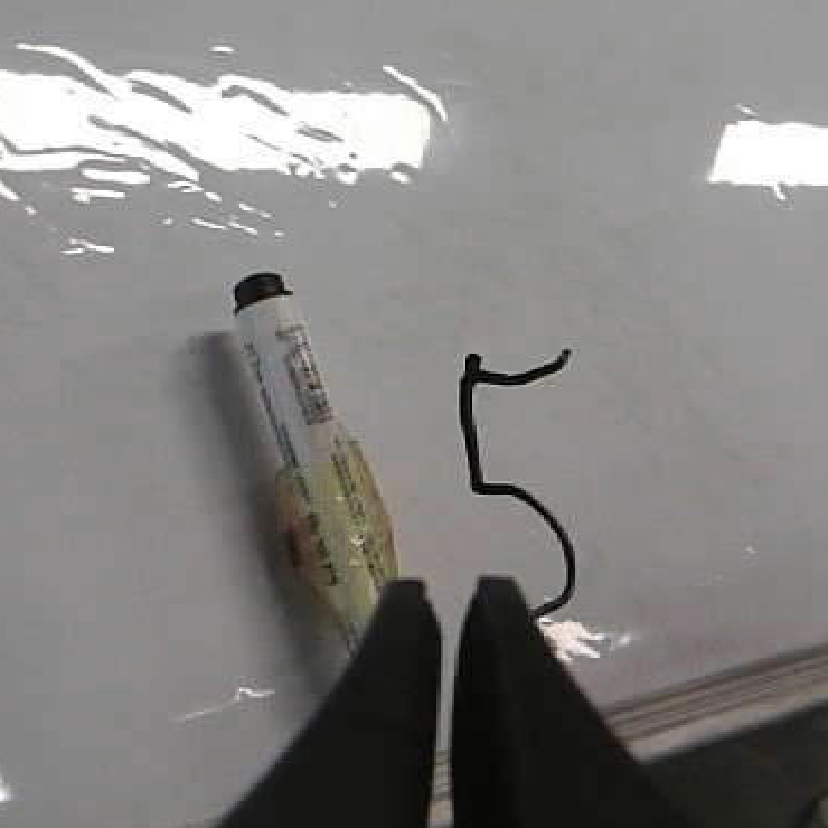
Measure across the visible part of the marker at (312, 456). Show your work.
True size ≈ 2.3 cm
Edges: (272, 472), (358, 440)
Size in the image = √((358 − 272)² + (472 − 440)²) = 92 px
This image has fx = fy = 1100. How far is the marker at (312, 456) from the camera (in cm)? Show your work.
Distance = focal length × true size / size in the image = 1100 × 2.3 / 92 = 27.5 cm
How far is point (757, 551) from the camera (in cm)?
36.8
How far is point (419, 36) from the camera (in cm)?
34.8
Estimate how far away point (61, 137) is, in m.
0.28
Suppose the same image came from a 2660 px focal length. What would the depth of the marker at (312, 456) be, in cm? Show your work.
Distance = focal length × true size / size in the image = 2660 × 2.3 / 92 = 66.5 cm
